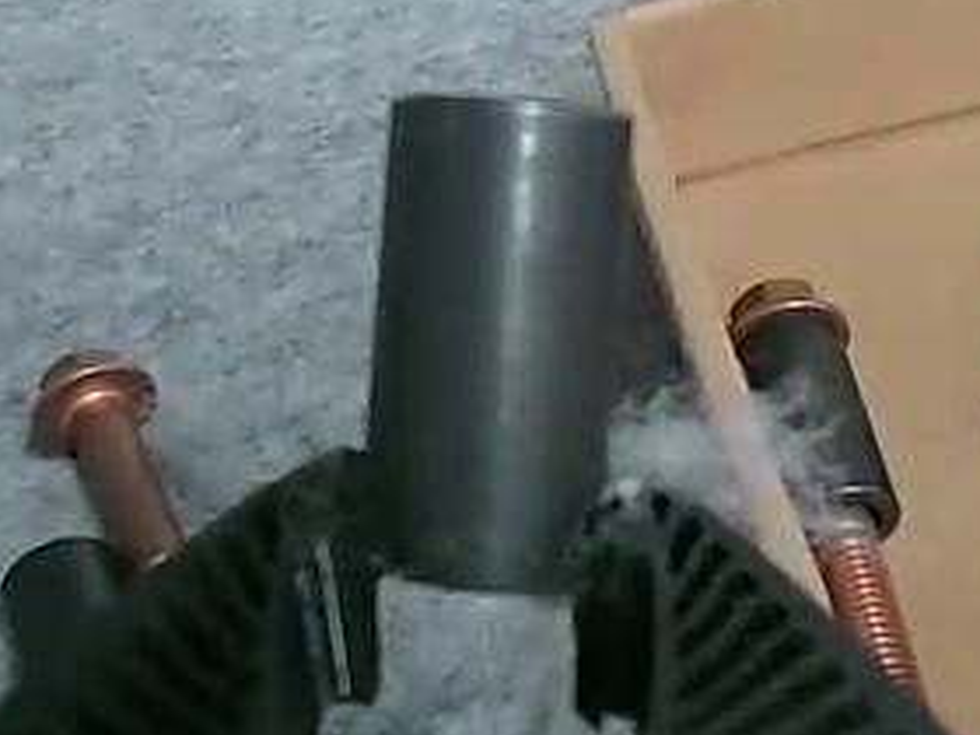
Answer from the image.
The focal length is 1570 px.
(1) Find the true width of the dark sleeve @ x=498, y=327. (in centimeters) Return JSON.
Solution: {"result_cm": 2.0}
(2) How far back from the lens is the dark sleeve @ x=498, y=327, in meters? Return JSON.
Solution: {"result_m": 0.126}
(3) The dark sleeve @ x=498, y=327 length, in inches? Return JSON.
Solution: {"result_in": 1.5}
